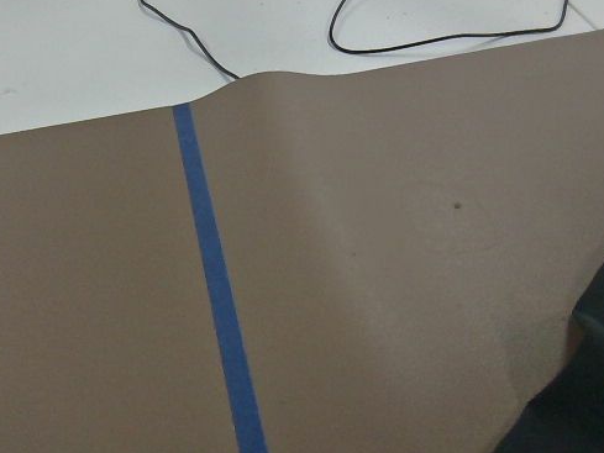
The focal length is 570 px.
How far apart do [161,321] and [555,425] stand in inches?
6.23

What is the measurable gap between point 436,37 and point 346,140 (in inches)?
12.06

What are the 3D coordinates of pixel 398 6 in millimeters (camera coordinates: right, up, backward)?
(99, 227, -599)

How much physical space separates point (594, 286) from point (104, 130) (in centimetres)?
25.8

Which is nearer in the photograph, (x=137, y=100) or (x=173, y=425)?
(x=173, y=425)

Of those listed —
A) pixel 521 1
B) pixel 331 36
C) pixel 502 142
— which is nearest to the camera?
pixel 502 142

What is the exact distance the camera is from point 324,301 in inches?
9.74

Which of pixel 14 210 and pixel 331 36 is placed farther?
pixel 331 36

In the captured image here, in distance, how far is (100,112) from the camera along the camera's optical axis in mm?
491

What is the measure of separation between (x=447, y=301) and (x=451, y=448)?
6.3cm

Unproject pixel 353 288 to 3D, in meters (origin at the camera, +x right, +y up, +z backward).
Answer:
(0.023, -0.027, -0.252)

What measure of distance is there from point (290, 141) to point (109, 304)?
128 mm

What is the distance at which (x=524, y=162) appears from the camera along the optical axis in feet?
0.99

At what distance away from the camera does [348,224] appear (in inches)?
10.83

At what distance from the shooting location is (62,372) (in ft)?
0.75

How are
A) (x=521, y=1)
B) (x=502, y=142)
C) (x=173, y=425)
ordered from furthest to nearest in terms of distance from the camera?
(x=521, y=1) > (x=502, y=142) > (x=173, y=425)

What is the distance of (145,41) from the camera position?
0.56m

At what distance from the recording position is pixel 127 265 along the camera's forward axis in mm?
261

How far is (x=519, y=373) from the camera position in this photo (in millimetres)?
226

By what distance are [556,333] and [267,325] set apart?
0.12 meters

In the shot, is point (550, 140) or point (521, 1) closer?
point (550, 140)

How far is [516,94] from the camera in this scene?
0.34m

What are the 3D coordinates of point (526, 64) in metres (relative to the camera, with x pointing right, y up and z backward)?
(0.136, 0.098, -0.353)
